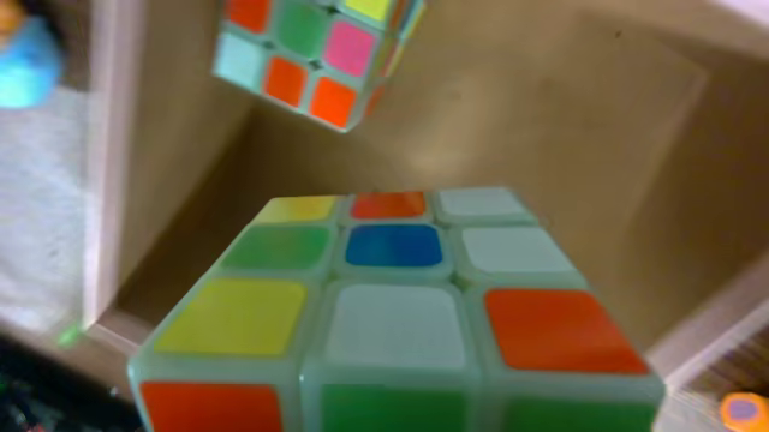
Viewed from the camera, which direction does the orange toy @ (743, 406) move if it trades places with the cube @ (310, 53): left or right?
Left
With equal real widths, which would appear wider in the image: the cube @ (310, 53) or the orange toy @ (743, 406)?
The cube
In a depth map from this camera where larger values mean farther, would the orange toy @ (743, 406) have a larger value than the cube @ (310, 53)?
Yes
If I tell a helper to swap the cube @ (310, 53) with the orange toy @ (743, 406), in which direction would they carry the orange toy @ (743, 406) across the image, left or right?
Left
